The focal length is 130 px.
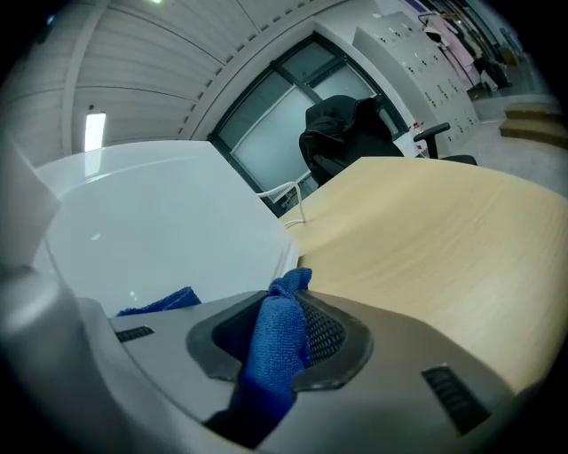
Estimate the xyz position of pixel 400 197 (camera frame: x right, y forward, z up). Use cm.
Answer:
(16.9, 15.1, 3.9)

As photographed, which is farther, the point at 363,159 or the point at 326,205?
the point at 363,159

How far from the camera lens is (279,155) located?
2.158 m

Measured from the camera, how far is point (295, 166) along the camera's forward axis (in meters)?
2.180

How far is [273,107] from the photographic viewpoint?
1.802 meters

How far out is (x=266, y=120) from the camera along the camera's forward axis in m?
1.926

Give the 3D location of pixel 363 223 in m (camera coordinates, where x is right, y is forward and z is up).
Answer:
(0.121, 0.179, 0.003)

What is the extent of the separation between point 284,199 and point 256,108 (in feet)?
5.695

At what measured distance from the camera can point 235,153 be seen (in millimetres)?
2312

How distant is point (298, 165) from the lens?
7.091ft

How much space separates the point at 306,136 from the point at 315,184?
177.6 cm

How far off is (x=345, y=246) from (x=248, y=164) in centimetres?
256.7

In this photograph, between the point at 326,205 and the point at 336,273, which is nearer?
the point at 336,273

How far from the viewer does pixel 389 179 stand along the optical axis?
207 millimetres

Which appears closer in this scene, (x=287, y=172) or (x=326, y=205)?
(x=326, y=205)

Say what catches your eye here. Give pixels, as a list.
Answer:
- thin white cable [300,210]
- blue cloth [273,341]

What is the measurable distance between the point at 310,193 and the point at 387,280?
240.4 cm

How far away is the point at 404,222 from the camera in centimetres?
11.9
